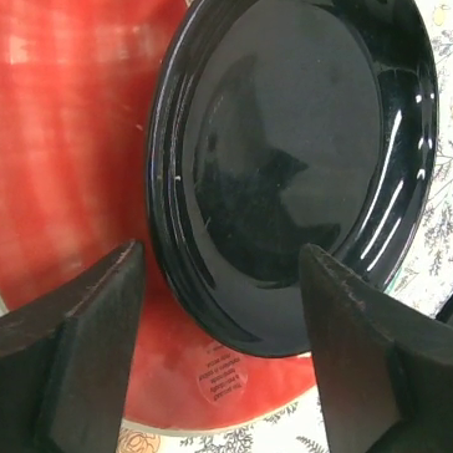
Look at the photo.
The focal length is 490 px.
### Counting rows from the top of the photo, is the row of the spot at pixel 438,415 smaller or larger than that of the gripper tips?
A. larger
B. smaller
A

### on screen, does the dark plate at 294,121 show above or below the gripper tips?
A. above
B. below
A

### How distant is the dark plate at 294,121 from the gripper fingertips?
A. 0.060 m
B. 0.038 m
A

